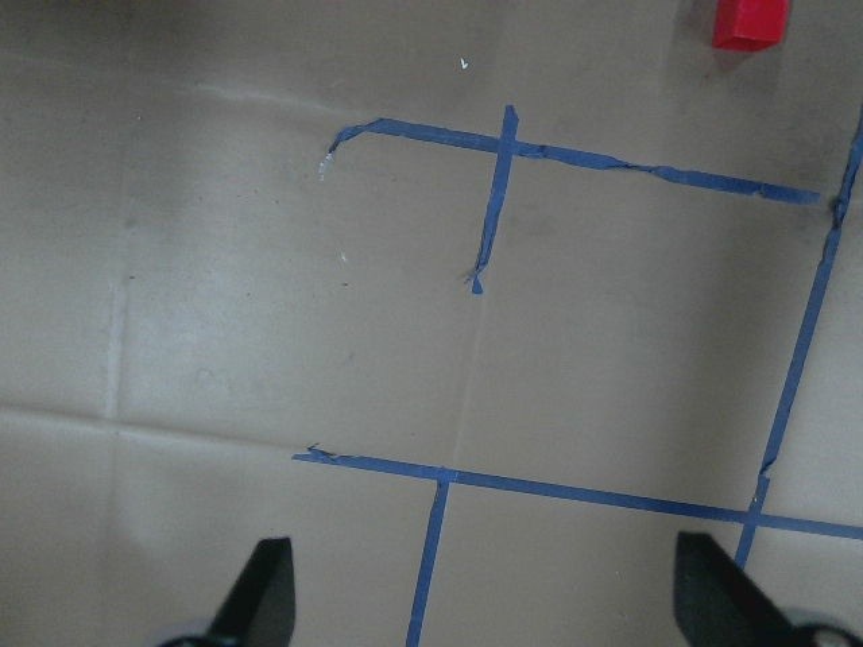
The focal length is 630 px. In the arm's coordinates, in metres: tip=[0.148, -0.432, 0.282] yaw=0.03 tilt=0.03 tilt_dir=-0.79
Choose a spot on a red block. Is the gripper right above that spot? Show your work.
Red block: pixel (750, 26)
Spot straight below the gripper: (443, 350)
Offset right in the picture ≈ 0.191 m
Offset up in the picture ≈ 0.202 m
Picture right, in the arm's axes = (cos(yaw), sin(yaw)) = (cos(0.03), sin(0.03)) = (1.000, 0.030)
Picture up, in the arm's axes = (-sin(yaw), cos(yaw)) = (-0.030, 1.000)
Move = offset right × picture right + offset up × picture up = 0.191 × (1.000, 0.030) + 0.202 × (-0.030, 1.000) = (0.185, 0.208) m
Goal = tip + move = (0.148, -0.432) + (0.185, 0.208) = (0.333, -0.224) m
Length of the move = √(0.185² + 0.208²) = 0.278 m
Lined up (within 0.02 m)? 0.278 ≥ 0.02, so no
